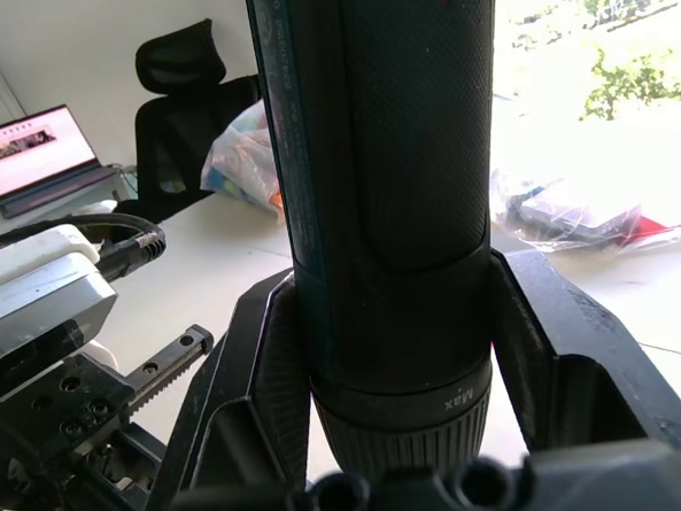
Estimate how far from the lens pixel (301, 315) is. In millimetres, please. Roughly 85 mm from the viewpoint.
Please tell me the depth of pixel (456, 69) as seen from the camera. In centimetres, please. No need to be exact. It's 6 cm away.
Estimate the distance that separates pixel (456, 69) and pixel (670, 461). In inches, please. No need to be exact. Approximately 2 in.
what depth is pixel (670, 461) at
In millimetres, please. Maybe 46 mm.
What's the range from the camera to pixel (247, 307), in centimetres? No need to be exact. Pixel (247, 307) sits about 8 cm away.
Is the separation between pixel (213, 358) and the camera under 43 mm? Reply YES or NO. NO
